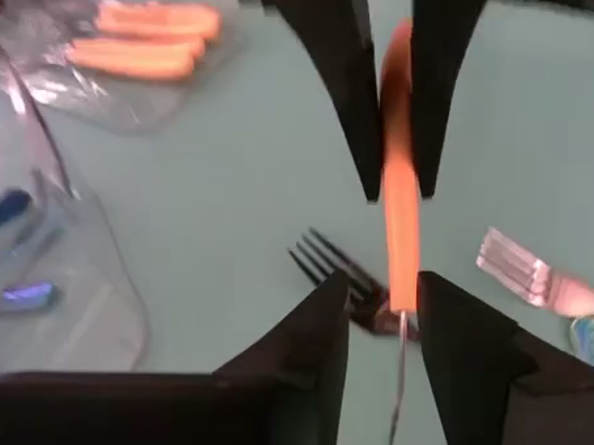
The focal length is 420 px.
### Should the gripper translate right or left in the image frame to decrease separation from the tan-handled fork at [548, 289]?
Right.

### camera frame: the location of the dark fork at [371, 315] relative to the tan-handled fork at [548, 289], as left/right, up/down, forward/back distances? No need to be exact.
Left 92 mm, then down 12 mm, then back 5 mm.

